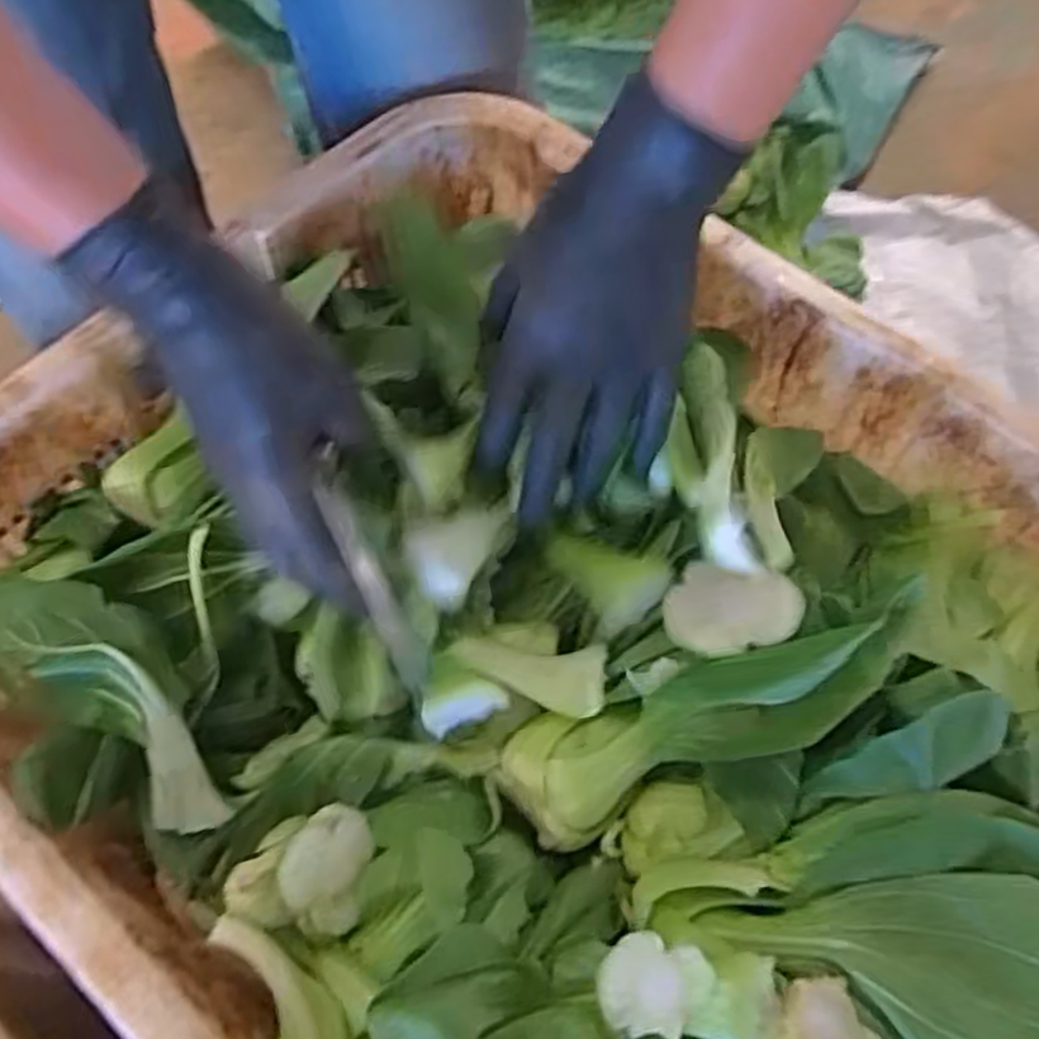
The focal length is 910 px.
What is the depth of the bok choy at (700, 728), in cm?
39.5
